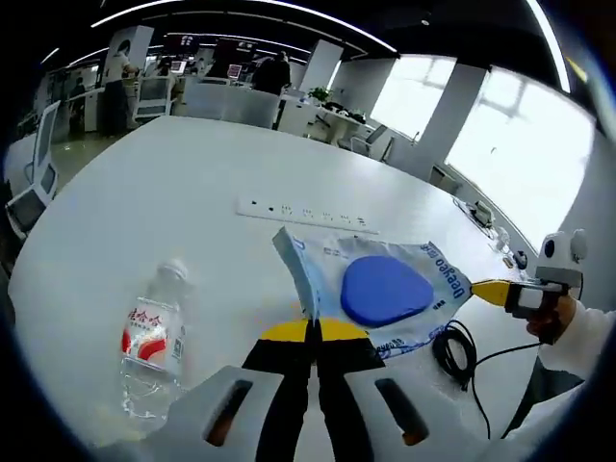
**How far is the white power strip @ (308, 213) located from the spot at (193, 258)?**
~0.23 meters

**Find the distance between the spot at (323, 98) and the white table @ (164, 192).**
~3.44 meters

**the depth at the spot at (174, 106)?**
~1.78 meters

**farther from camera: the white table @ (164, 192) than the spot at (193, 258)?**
Yes

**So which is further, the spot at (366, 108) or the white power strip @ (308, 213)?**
The spot at (366, 108)

